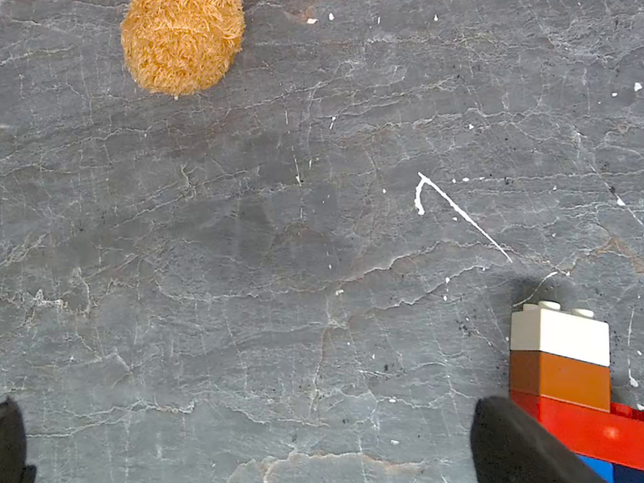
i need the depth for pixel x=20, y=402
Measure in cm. ~24.6 centimeters.
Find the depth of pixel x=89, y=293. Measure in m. ~0.261 meters.
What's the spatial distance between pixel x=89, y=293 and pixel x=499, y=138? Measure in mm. ~269 millimeters.
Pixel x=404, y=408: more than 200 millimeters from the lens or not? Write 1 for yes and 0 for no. 1
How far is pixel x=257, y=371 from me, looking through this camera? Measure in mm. ~262 millimeters.
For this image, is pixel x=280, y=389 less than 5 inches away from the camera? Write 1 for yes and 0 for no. 0
